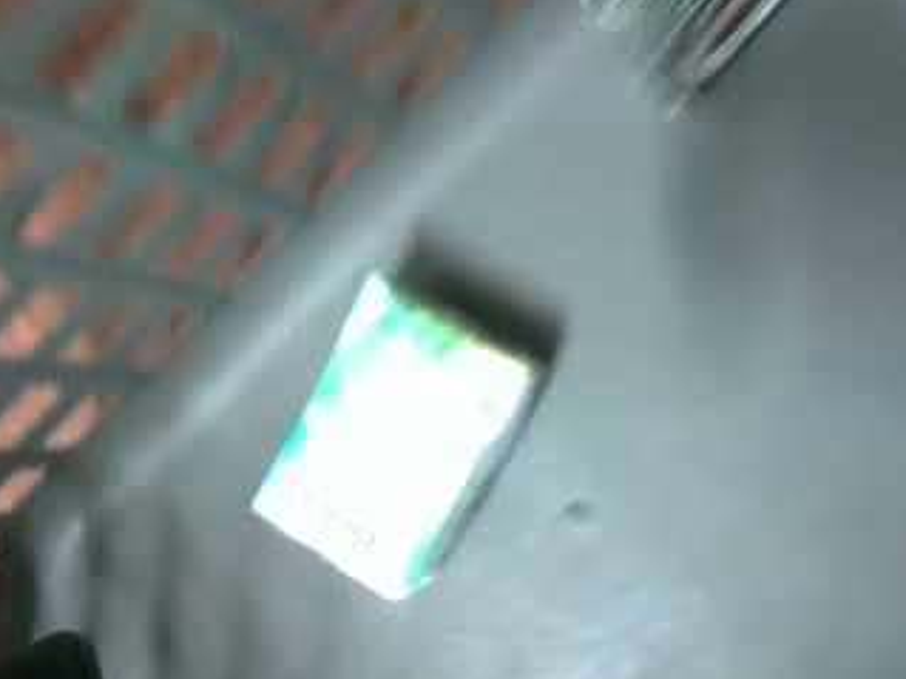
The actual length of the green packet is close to 7.6 cm.
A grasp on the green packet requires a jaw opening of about 5.3 cm.
